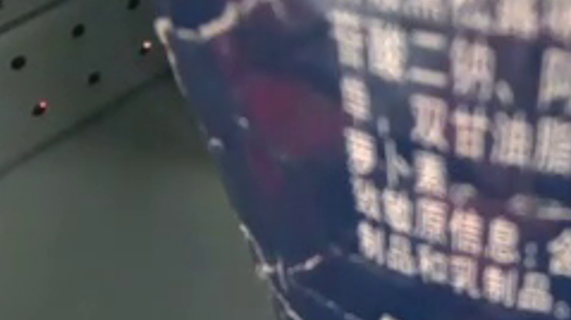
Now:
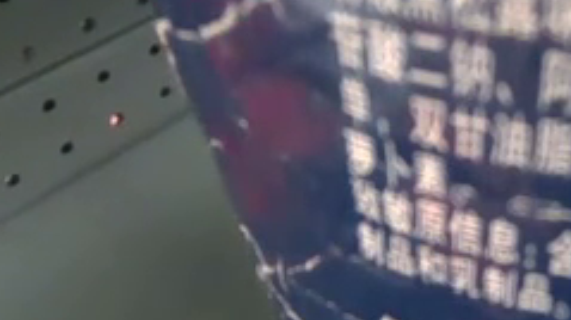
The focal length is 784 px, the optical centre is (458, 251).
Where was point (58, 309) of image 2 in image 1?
[31, 287]
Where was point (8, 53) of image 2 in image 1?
out of view
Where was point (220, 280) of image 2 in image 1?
[207, 257]
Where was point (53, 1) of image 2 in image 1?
out of view
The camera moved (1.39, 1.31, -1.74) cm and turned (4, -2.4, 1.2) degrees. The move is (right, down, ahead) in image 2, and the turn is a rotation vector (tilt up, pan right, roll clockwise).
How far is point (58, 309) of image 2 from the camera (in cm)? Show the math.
In image 1: (31, 287)
Lens distortion: small
With the camera's turn undone = (31, 287) rotated by (-4, 2.4, -1.2) degrees = (72, 349)
Shift in y = 349 - 309 = 40 px
Pixels from centre = 349 - 251 = 98 px
Depth = (focal length · move down - pixels from centre · move ahead) / shift = (784 · 1.31 - 98 · (-1.74)) / 40 = (1027.04 - (-170.52)) / 40 = 1197.56 / 40 = 29.9 cm
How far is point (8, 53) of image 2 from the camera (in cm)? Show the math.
In image 1: out of view, so can't triangulate
Depth ≈ 27.9 cm
